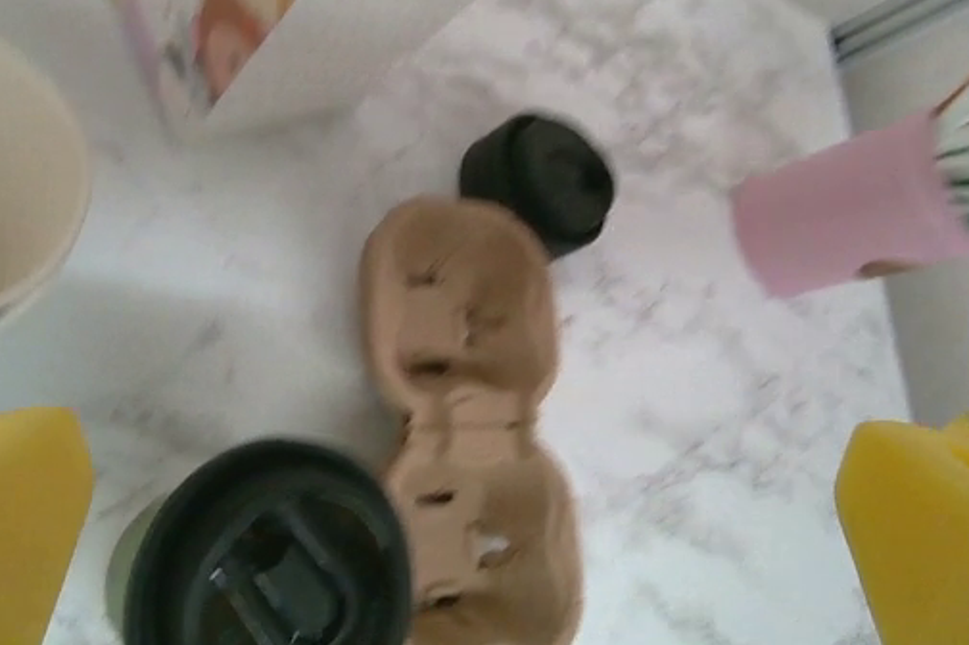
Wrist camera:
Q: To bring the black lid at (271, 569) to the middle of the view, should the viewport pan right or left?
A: Left
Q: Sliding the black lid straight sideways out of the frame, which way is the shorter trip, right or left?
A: Left
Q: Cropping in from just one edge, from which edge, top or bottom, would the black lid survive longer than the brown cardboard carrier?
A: Top
